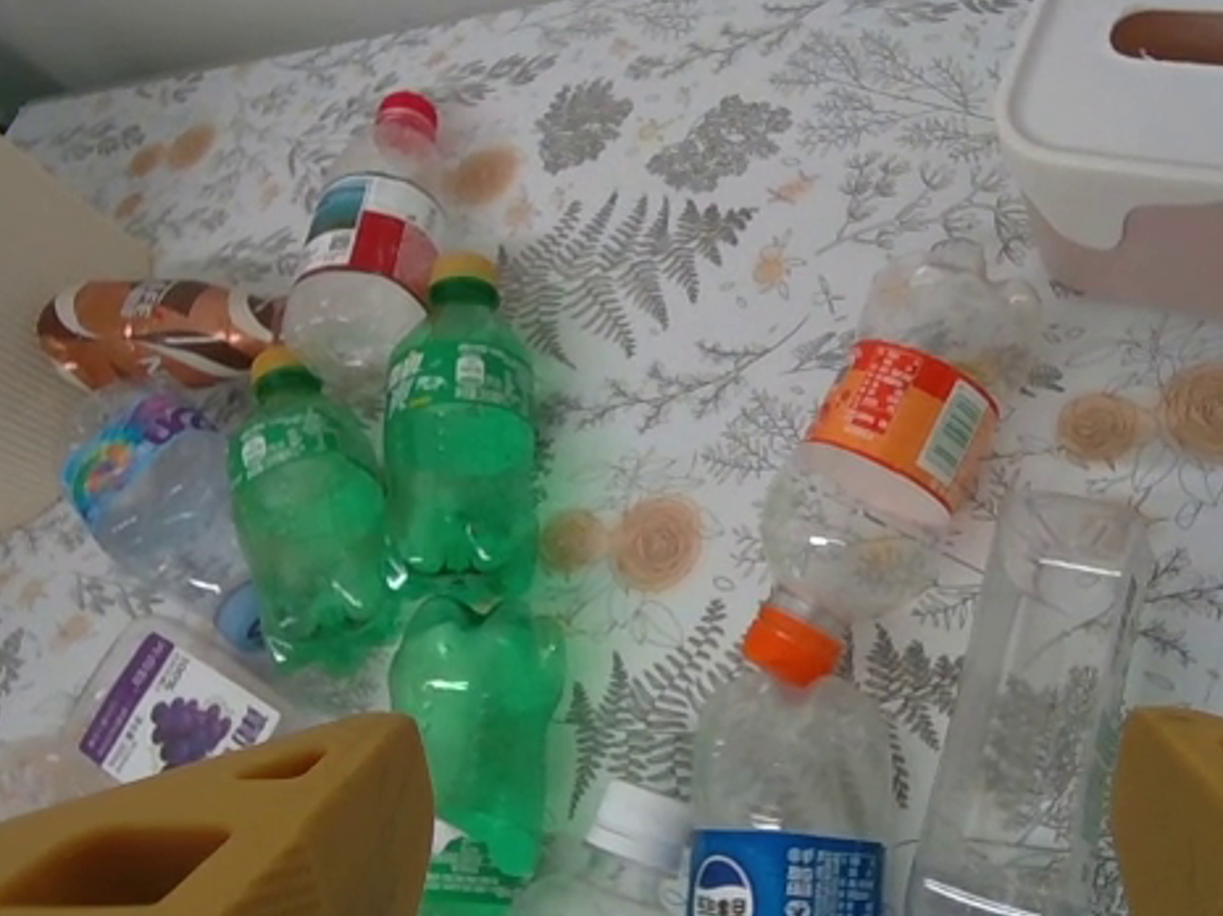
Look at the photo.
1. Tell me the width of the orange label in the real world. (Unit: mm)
Around 54 mm, I'd say.
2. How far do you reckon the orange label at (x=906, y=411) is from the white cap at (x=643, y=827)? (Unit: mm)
The distance is about 155 mm.
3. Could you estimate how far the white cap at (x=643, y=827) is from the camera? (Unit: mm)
It's 321 mm away.
